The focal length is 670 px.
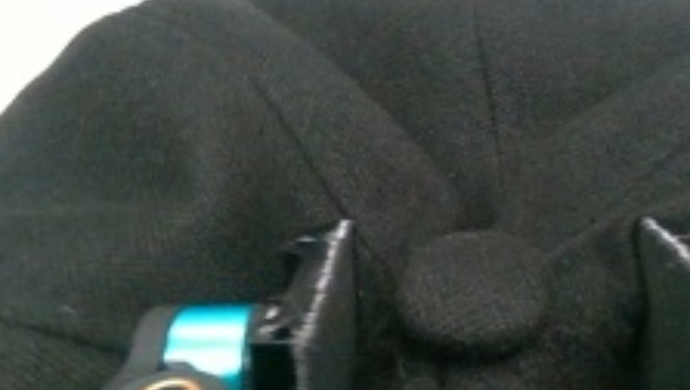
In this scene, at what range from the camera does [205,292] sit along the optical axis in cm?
10.6

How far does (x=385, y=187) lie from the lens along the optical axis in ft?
0.40

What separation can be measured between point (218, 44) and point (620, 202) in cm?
8.9

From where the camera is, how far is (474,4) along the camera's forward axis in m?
0.16

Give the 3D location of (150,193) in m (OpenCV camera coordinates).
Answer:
(-0.034, 0.000, 0.123)

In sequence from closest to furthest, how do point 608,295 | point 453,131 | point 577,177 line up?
point 608,295, point 577,177, point 453,131

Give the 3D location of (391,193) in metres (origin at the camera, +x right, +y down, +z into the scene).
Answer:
(0.009, 0.000, 0.121)

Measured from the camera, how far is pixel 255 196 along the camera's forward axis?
0.12 metres

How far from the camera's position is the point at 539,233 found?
0.11 meters

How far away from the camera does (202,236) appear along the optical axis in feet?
0.36

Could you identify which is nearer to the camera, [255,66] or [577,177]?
[577,177]

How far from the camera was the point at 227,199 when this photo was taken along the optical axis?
11.5cm

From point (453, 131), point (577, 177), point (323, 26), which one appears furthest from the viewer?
point (323, 26)

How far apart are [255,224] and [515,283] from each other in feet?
0.14

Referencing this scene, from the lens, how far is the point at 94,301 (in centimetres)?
10.2

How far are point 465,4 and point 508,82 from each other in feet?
0.09

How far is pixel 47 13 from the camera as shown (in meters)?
0.34

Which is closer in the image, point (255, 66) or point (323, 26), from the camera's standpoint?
point (255, 66)

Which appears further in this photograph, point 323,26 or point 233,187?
point 323,26

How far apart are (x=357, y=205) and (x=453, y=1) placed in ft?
0.23

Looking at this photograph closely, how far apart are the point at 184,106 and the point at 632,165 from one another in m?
0.08

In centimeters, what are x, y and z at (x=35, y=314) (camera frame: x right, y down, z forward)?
(-4.4, 1.8, 10.2)
